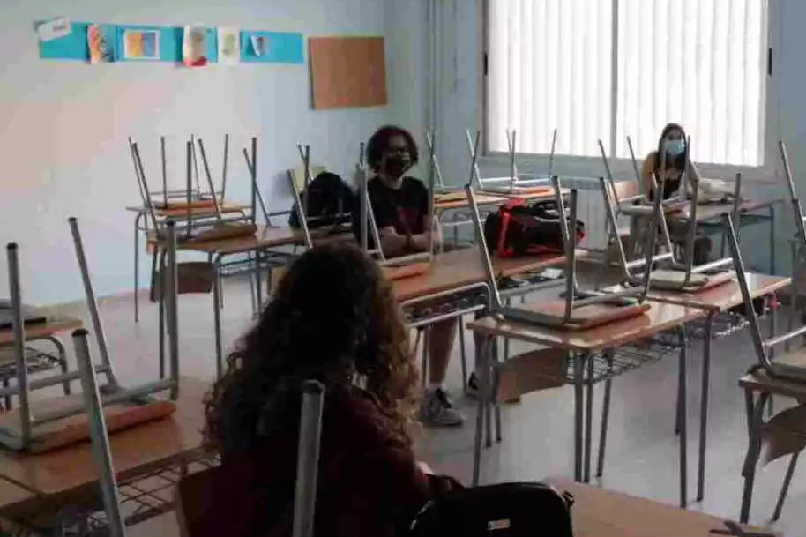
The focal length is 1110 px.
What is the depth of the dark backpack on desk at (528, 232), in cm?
404.7
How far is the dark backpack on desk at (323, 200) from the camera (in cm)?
498.8
